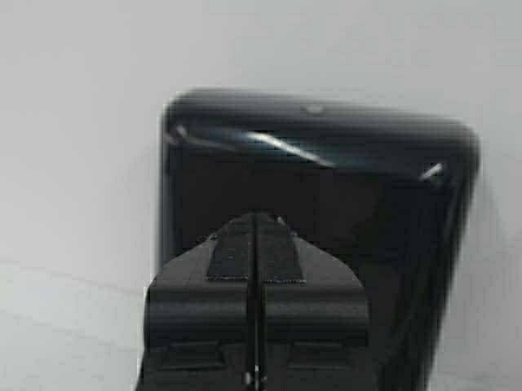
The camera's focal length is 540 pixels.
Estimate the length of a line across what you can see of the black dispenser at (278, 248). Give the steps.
Real size ~ 29.4 cm
Edge pixels: (159, 237), (454, 266)
Size in the image = sqrt((454 - 159)**2 + (266 - 237)**2) = 296 px
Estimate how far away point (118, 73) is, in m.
0.697
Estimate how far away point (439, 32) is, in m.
0.572
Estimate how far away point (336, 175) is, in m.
0.483
